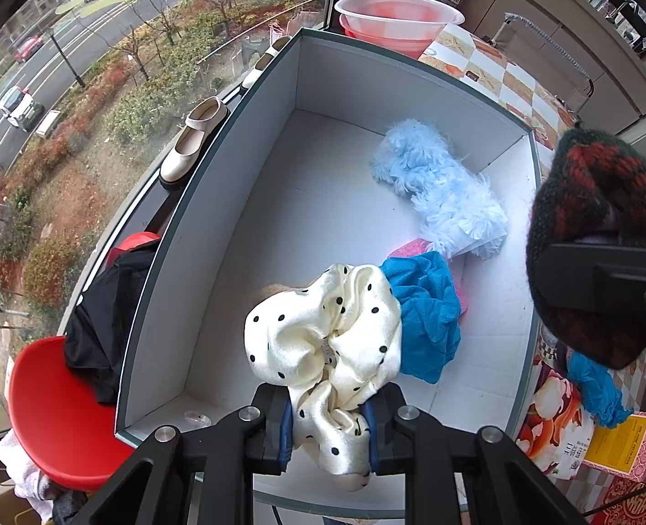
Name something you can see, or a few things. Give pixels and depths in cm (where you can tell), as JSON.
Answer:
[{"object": "red cloth", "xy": [632, 517]}, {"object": "cream scrunchie", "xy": [331, 330], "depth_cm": 9.0}, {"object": "box", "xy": [226, 216], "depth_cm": 18.4}, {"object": "crumpled teal cloth", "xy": [427, 307], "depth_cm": 15.3}, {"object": "yellow-and-pink carton", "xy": [623, 444]}]

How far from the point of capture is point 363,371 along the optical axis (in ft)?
0.262

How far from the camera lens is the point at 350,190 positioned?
0.234 meters

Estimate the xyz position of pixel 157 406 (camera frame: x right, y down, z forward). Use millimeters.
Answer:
(-101, 84, 131)

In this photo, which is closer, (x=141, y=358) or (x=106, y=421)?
(x=141, y=358)

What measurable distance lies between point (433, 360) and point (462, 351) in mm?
54

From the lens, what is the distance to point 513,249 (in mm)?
168

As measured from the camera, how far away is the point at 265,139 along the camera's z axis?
0.204m

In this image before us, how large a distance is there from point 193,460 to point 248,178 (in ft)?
0.616

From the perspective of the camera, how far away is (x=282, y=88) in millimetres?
185

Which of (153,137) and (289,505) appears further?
(153,137)

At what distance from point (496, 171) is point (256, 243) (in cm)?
22.4

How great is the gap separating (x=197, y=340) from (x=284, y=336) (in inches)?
5.50

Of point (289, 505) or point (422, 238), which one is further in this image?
point (422, 238)

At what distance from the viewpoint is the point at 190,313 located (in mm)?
164

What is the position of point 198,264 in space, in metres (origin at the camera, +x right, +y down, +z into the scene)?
(-0.075, 0.000, 0.158)

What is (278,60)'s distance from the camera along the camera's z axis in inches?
5.88

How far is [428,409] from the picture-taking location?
0.197 meters
